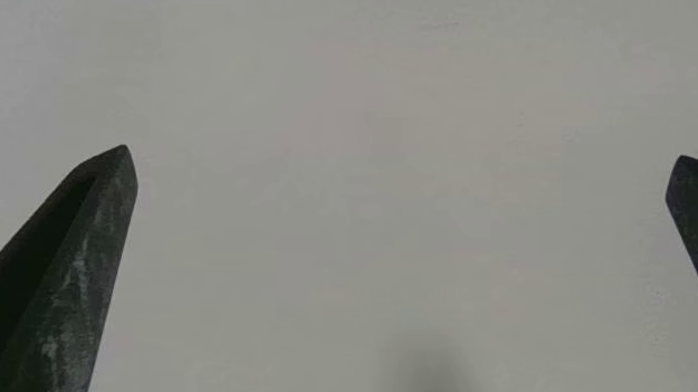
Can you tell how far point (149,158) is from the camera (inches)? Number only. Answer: 10.5
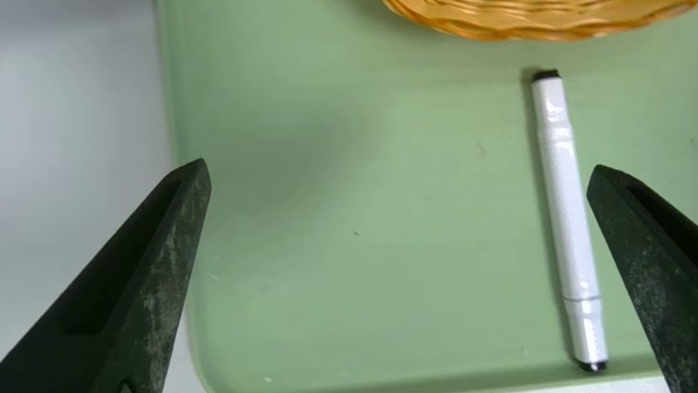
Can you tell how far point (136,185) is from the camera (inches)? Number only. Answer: 10.8
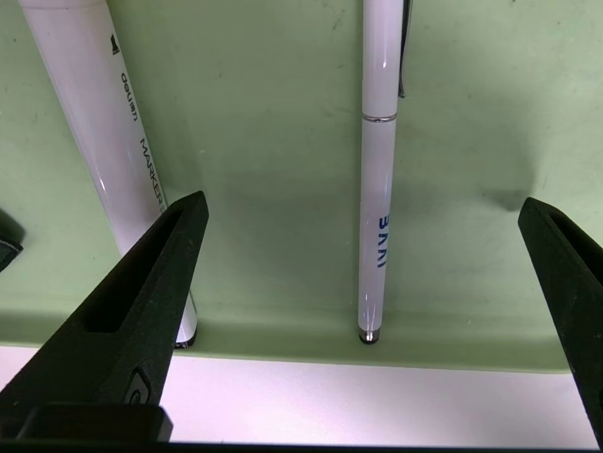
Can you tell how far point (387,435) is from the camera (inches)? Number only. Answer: 8.4
